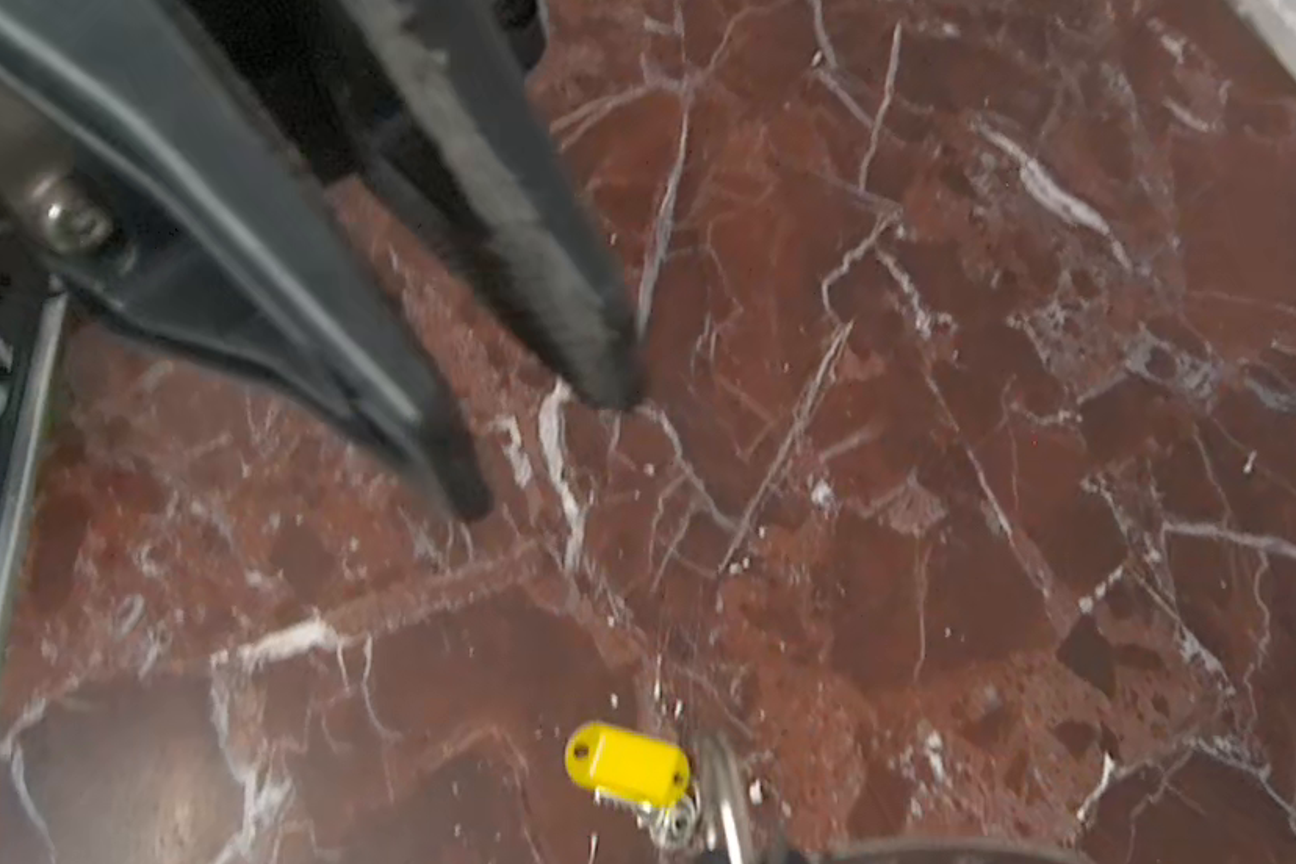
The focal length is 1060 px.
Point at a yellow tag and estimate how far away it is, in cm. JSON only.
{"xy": [623, 764], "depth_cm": 40.6}
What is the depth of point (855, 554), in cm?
46.4
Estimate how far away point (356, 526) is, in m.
0.465
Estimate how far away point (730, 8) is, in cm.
68.1
